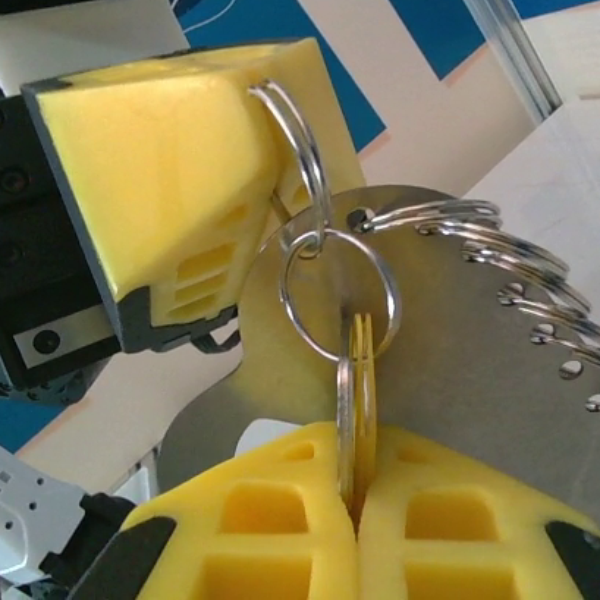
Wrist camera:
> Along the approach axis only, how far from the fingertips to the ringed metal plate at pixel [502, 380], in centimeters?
Around 0.5 cm forward.
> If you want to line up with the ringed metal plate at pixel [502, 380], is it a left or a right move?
right
